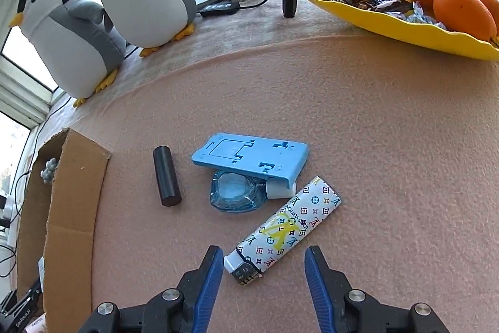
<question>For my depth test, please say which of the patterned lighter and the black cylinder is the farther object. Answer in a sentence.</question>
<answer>The black cylinder is more distant.</answer>
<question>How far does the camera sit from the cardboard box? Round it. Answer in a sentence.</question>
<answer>The camera is 17 centimetres from the cardboard box.</answer>
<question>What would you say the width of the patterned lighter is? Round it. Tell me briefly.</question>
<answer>Just about 2 centimetres.</answer>
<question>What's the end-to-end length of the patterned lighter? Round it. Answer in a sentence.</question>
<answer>It's about 8 centimetres long.</answer>
